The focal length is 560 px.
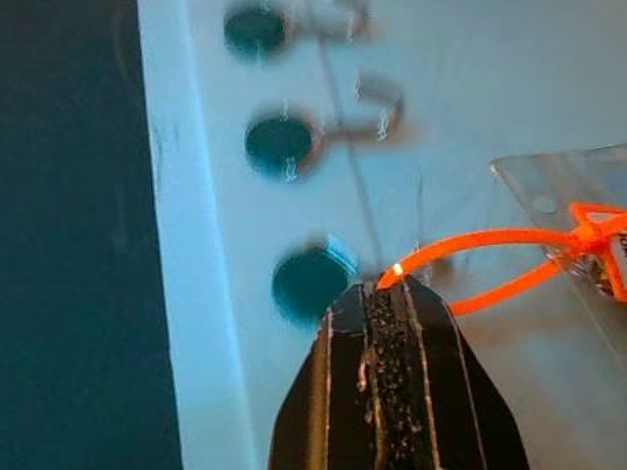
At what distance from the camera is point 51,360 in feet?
0.425

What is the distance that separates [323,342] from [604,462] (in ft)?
0.282

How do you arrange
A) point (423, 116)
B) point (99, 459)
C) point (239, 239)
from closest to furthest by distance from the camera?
point (99, 459)
point (239, 239)
point (423, 116)

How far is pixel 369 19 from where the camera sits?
17.9cm

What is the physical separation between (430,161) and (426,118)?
0.57 inches

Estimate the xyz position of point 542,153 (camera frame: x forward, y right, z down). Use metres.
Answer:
(0.162, 0.067, -0.024)

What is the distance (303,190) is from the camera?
0.494 feet

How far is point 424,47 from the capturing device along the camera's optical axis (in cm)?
17.6

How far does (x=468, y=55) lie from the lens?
0.575 ft

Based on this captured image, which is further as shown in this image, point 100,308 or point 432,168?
point 432,168

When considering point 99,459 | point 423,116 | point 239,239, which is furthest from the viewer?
point 423,116

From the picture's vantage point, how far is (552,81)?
0.173 meters

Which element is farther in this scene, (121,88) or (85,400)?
(121,88)

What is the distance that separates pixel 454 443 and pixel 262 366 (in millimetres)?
70

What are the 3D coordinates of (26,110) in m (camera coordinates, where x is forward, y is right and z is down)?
(0.157, -0.081, -0.035)

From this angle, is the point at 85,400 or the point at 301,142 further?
the point at 301,142

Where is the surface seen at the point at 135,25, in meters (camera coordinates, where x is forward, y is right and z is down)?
(0.172, -0.056, -0.065)

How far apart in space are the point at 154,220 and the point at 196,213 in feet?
0.036

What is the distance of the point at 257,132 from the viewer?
15.3cm

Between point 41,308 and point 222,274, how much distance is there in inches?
1.73

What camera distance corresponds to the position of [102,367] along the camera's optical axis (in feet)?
0.425

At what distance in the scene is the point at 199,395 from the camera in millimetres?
128

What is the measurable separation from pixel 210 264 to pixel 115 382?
0.035m
